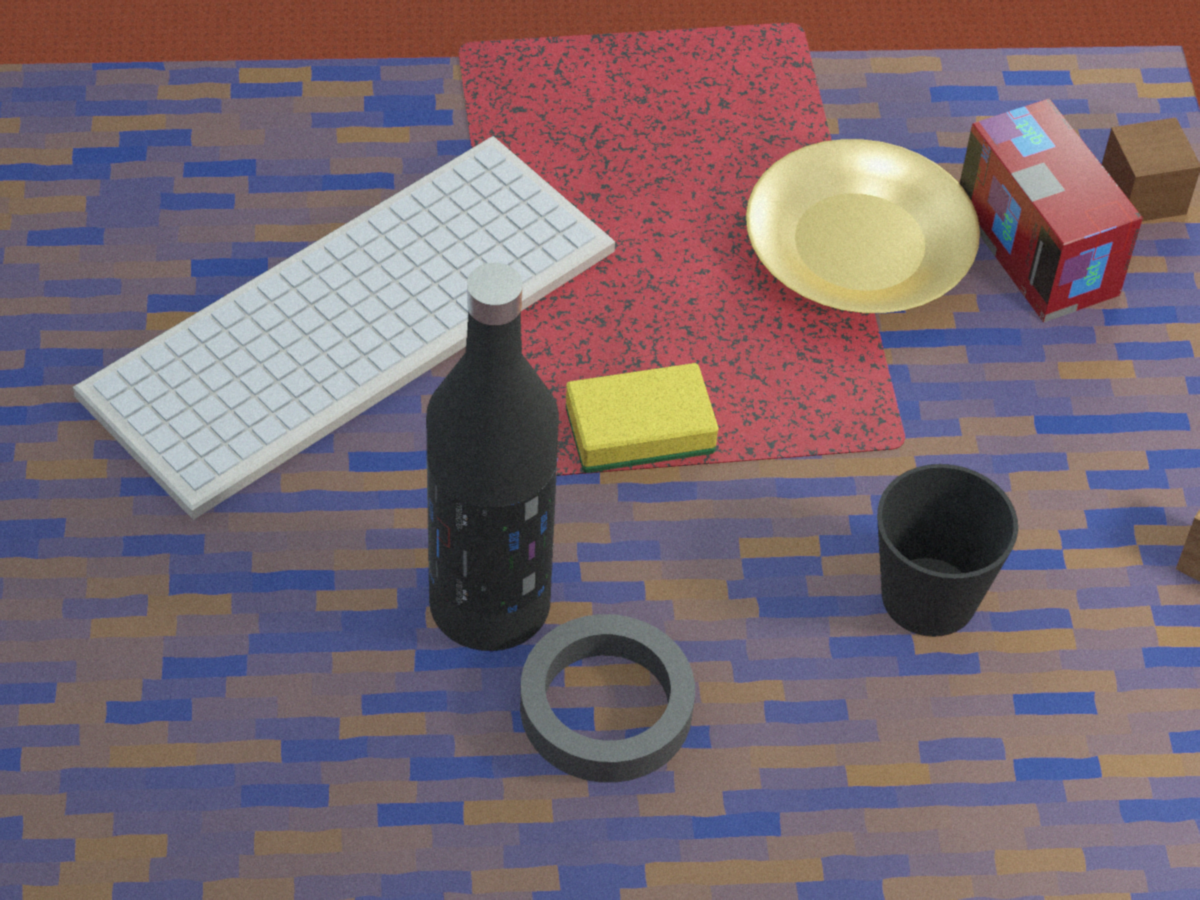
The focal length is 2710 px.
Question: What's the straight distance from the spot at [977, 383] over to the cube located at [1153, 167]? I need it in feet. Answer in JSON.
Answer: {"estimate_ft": 0.7}

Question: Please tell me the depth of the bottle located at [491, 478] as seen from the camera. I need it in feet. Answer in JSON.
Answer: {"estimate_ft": 5.0}

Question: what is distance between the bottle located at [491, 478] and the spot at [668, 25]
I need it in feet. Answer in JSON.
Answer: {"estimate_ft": 5.5}

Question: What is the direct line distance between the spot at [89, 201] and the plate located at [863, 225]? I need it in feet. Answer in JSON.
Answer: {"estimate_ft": 1.8}

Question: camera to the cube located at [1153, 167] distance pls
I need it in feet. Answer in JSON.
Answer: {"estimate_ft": 6.2}

